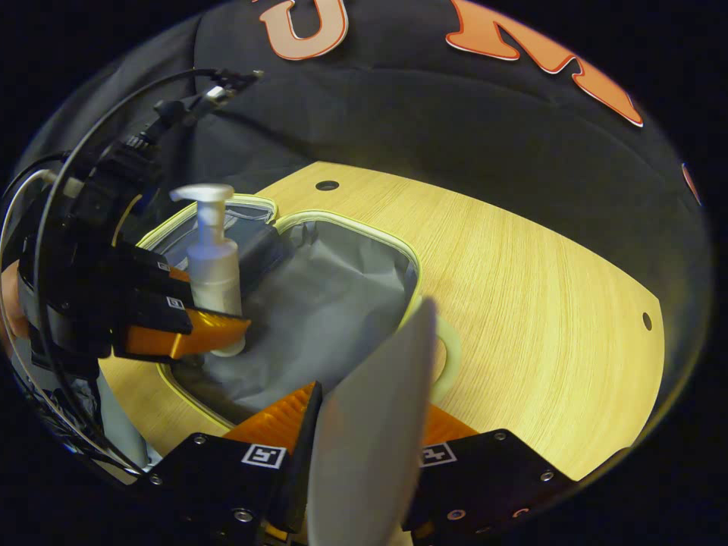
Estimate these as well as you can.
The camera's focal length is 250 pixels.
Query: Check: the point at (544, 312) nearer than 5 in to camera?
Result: No.
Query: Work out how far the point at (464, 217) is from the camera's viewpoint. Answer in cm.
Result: 46 cm.
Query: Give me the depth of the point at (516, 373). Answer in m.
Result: 0.24 m.
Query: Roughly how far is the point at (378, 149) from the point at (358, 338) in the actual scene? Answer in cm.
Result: 49 cm.
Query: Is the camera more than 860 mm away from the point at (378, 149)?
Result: No.
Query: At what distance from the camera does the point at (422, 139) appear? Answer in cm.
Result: 43 cm.
